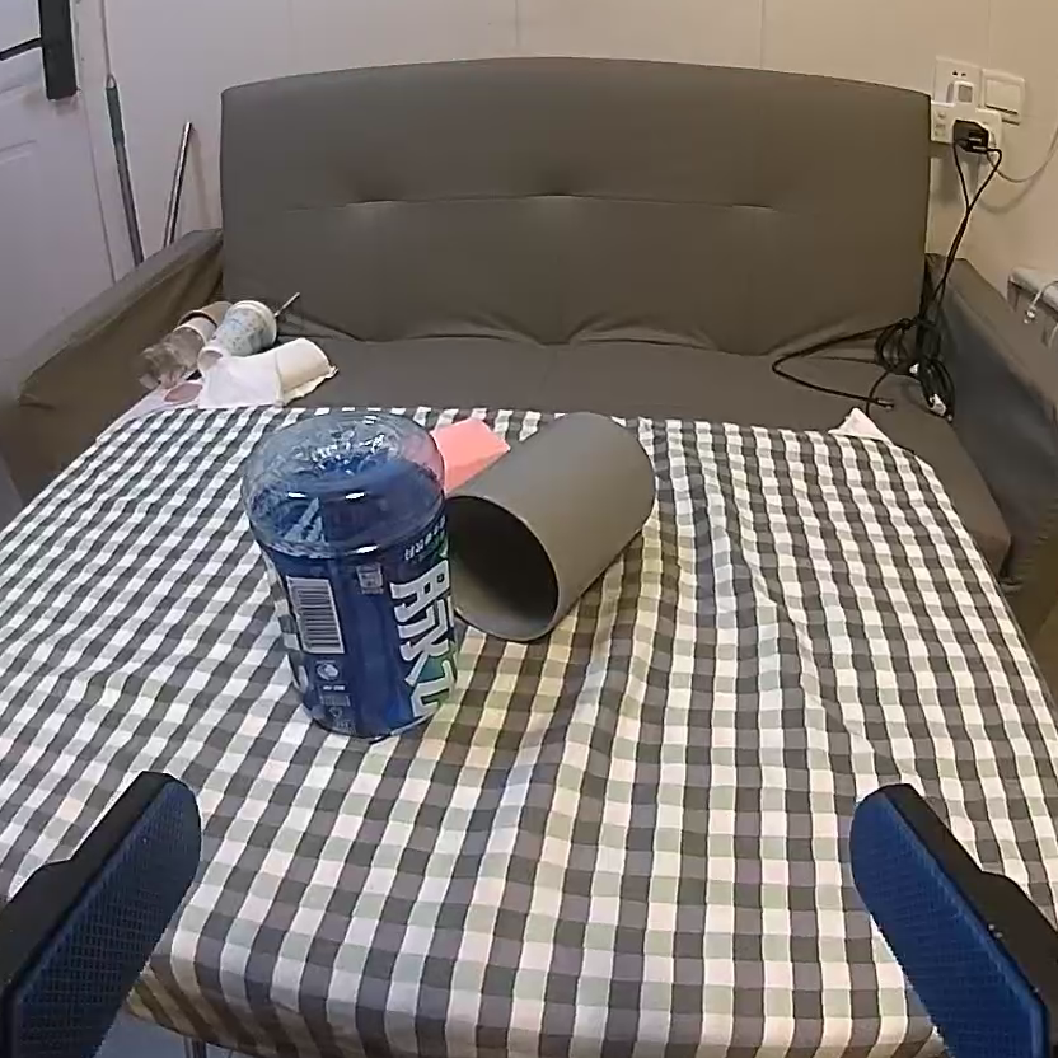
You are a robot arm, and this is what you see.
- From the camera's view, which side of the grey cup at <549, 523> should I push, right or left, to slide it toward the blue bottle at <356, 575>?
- right
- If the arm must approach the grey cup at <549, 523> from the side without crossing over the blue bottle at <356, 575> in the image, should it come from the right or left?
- right
